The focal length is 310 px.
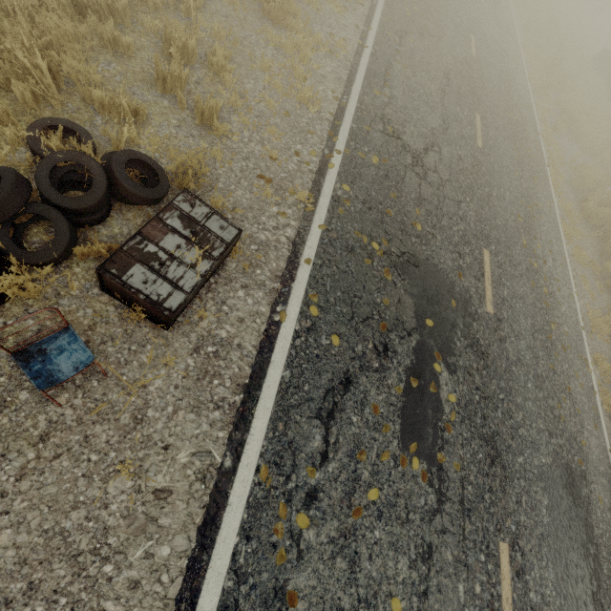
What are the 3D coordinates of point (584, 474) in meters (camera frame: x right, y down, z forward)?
(4.94, 2.98, 5.40)

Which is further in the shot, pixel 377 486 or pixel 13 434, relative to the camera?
pixel 377 486

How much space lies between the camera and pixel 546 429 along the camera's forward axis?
5.26 m

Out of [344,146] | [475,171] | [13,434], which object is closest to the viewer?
[13,434]

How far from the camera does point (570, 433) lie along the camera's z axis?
220 inches

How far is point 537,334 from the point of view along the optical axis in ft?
20.3

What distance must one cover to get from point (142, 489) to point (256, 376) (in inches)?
56.2

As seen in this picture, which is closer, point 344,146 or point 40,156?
point 40,156

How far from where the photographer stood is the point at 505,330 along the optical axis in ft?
18.6

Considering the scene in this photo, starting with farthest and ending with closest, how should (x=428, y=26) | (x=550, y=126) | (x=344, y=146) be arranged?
(x=550, y=126) → (x=428, y=26) → (x=344, y=146)

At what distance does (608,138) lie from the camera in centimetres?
1686

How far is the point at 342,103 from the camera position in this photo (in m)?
6.06

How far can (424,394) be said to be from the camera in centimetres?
427

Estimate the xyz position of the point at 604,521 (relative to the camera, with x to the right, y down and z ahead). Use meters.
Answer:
(5.13, 3.71, 5.24)

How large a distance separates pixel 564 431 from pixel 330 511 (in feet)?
16.3

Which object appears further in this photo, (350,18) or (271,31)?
(350,18)

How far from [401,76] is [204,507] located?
9302 millimetres

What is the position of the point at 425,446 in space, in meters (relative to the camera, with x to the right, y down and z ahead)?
(1.56, 1.83, 3.98)

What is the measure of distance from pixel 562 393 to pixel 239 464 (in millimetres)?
6339

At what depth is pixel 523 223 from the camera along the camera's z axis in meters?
7.65

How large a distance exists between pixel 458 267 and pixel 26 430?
6.29m

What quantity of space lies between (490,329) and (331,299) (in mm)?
3239

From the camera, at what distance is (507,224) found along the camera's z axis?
719cm
